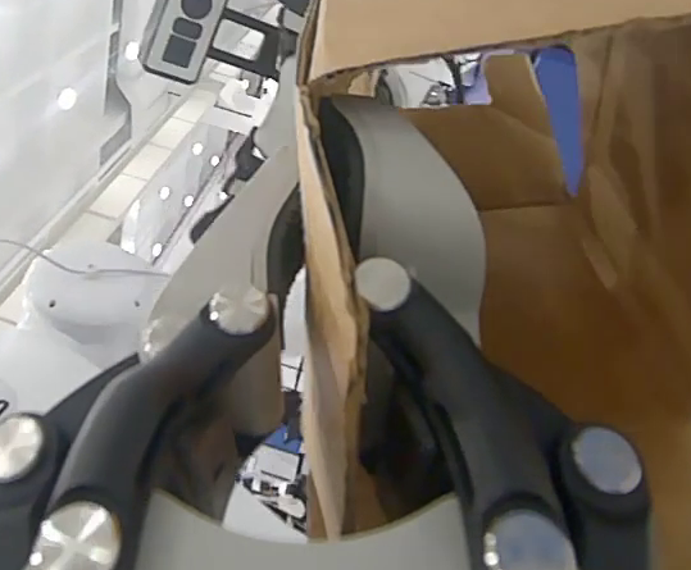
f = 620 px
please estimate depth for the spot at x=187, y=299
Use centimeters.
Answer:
9.4 cm.
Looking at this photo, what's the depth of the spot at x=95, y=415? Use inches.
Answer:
3.1 in.
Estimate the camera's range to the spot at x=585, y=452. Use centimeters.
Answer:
7.8 cm.
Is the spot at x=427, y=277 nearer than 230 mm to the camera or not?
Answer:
Yes.
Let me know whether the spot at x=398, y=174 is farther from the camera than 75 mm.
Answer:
Yes.
